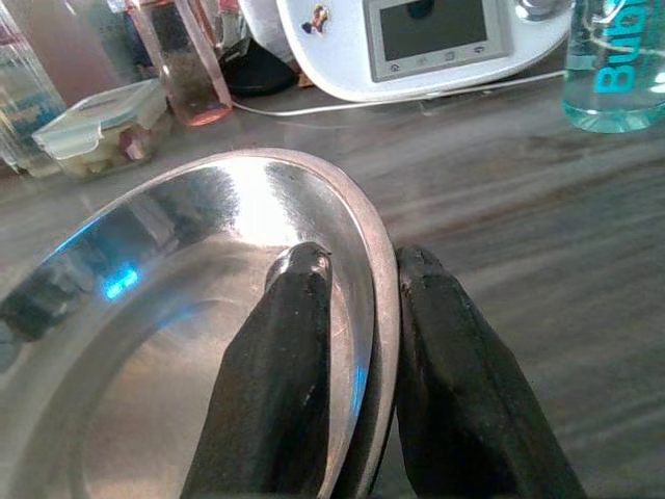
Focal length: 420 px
Operator: Can you tell if the spot at pixel (452, 325) is more than 5.3 cm away from the camera?
Robot: Yes
Operator: Does the camera see the spot at pixel (506, 186) from a shorter distance than the spot at pixel (470, 262)?
Robot: No
Operator: depth from camera for the spot at pixel (120, 470)
Answer in a sentence.
Robot: Along the camera's viewing axis, the spot at pixel (120, 470) is 13.2 cm out.
Operator: In this picture, how far from the camera is the spot at pixel (319, 344)? Answer in a sentence.
Robot: The spot at pixel (319, 344) lies at roughly 6.5 cm from the camera.
Operator: Find the depth of the spot at pixel (208, 278). Answer in a sentence.
Robot: The distance between the camera and the spot at pixel (208, 278) comes out to 17.2 cm.
Operator: Depth of the spot at pixel (589, 412) from the viewer? Answer in a sentence.
Robot: By my estimate, the spot at pixel (589, 412) is 13.2 cm from the camera.
